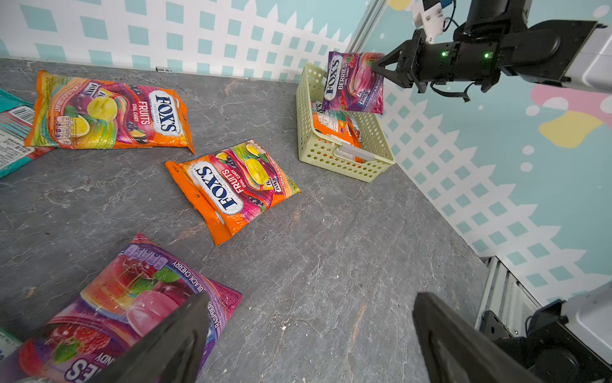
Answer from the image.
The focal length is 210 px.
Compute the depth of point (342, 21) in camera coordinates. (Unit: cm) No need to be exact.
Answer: roughly 65 cm
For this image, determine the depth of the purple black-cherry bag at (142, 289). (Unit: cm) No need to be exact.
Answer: roughly 20 cm
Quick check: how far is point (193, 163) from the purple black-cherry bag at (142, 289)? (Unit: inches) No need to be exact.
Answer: roughly 7 in
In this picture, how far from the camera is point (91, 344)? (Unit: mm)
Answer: roughly 168 mm
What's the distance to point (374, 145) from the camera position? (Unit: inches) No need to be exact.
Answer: roughly 21 in
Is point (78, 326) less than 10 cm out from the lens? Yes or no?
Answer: no
